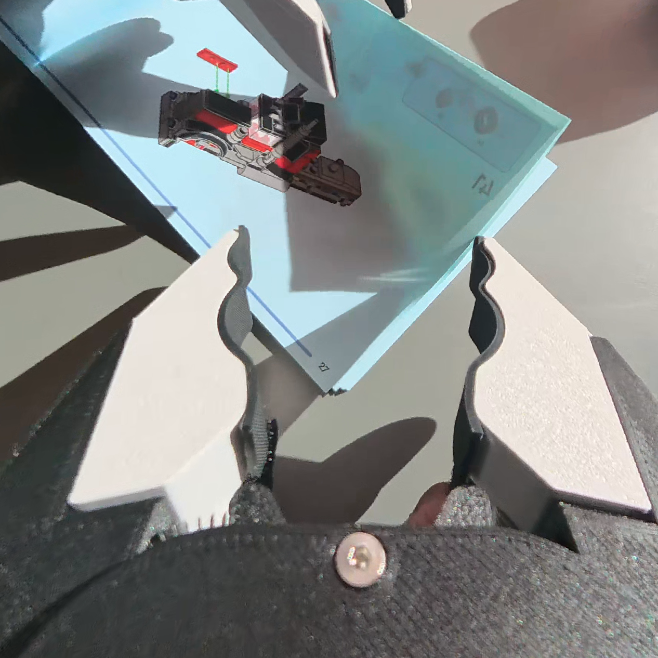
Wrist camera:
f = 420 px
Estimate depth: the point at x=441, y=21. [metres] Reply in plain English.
From where the picture was taken, the point at x=441, y=21 is about 0.173m away.
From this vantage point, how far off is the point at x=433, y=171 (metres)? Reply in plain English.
The point at x=433, y=171 appears at a camera distance of 0.152m.
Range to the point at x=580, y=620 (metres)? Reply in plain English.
The estimated depth of the point at x=580, y=620 from the camera is 0.049m.
